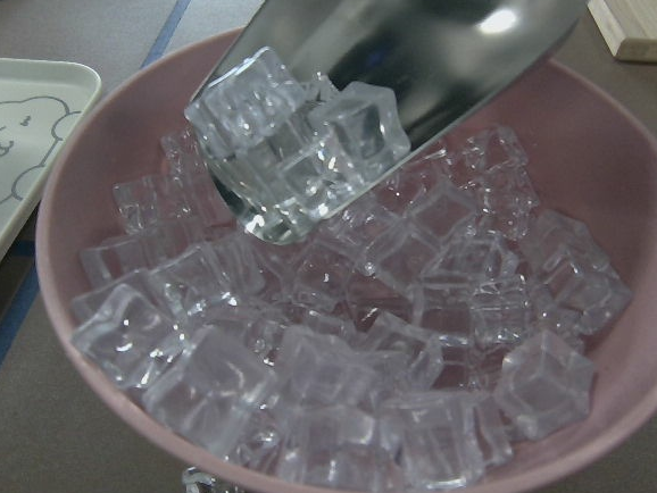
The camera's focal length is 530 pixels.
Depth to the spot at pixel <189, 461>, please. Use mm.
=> about 111 mm
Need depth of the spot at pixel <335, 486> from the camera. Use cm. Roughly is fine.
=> about 12 cm
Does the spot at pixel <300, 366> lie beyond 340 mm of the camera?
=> no
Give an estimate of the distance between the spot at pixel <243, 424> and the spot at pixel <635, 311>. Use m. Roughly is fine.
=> about 0.13 m
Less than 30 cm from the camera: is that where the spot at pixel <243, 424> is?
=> yes
